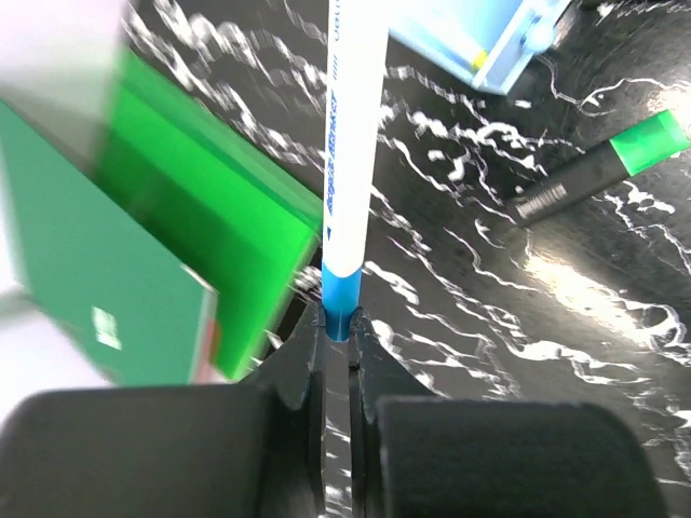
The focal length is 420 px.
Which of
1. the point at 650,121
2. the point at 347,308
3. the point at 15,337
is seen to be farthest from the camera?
the point at 15,337

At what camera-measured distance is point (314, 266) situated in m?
0.402

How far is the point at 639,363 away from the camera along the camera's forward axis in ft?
0.945

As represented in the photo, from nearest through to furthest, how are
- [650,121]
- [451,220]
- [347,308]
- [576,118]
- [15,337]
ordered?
[347,308]
[650,121]
[576,118]
[451,220]
[15,337]

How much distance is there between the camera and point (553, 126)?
28.1 cm

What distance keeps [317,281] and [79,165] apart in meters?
0.351

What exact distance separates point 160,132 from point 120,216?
0.177m

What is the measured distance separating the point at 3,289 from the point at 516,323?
0.604 metres

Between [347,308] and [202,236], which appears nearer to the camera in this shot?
[347,308]

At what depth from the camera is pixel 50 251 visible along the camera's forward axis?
17.34 inches

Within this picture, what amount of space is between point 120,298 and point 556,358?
37.2cm

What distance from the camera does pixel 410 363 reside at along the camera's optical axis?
0.094 m

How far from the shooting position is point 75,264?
0.414 metres

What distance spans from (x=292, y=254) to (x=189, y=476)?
0.373 metres

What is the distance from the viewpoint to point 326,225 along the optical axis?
0.119 meters

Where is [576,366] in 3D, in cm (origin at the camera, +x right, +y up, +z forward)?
(16.9, -7.7, 30.9)

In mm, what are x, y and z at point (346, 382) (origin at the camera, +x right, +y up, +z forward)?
(-1, -118, 415)

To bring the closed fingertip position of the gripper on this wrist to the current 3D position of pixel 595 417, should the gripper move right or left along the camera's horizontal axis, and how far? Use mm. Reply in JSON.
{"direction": "right", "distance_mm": 21}

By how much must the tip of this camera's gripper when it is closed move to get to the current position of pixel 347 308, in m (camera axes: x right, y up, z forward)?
(0.002, 0.005, -0.014)

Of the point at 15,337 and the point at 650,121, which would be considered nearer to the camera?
the point at 650,121

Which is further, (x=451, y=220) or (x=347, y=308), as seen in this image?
(x=451, y=220)

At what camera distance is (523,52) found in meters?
0.255

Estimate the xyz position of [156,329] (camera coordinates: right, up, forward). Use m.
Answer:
(-0.166, -0.058, 0.363)

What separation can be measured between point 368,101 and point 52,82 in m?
0.486

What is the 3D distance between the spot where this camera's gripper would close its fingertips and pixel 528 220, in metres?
0.199

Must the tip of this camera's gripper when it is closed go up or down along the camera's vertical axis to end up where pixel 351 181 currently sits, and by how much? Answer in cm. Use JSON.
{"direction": "up", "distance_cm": 4.0}

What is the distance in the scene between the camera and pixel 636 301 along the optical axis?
0.281 meters
